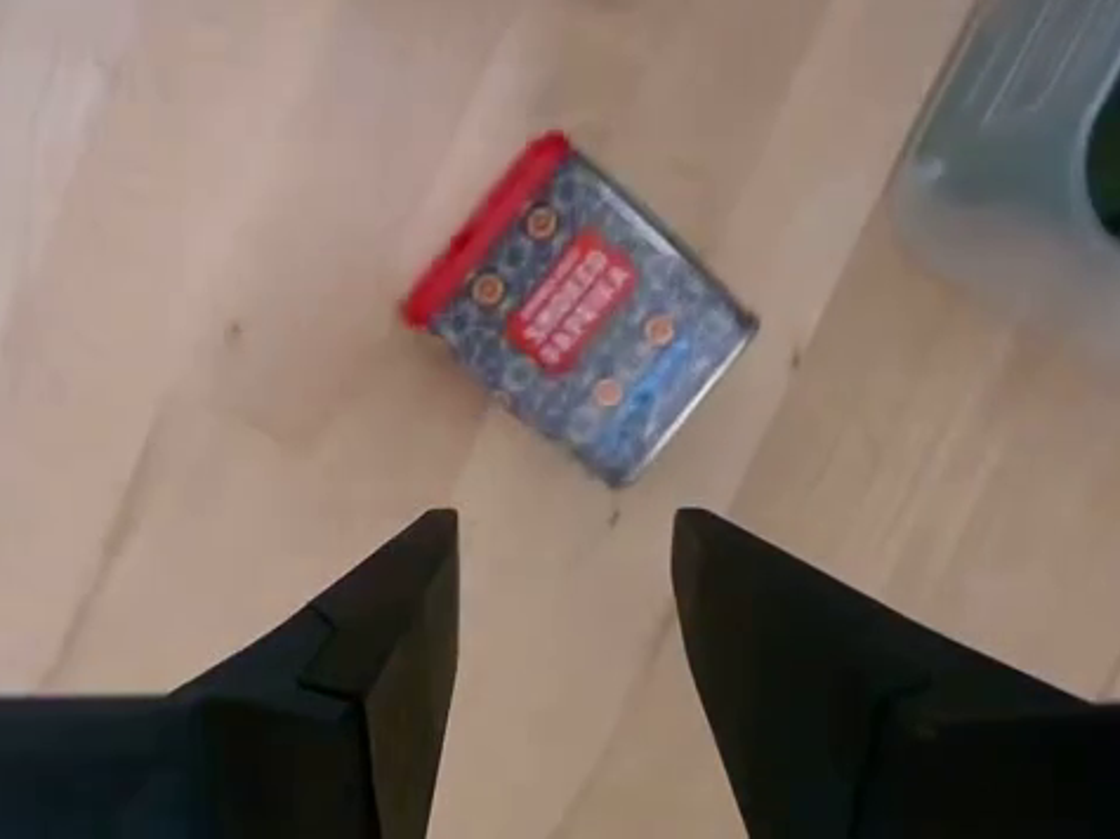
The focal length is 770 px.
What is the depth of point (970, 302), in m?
0.278
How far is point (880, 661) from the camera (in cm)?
6.3
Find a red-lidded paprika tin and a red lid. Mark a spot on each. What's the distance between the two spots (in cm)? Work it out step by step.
Red-lidded paprika tin: pixel (578, 309), depth ≈ 21.2 cm
Red lid: pixel (543, 156), depth ≈ 20.6 cm
Gap across the image ≈ 4.2 cm
Depth gap = 21.2 - 20.6 = 0.6 cm
Straight-line distance = sqrt(gap across the image^2 + depth gap^2) = sqrt(4.2^2 + 0.6^2) = 4.2 cm
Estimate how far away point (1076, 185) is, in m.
0.209
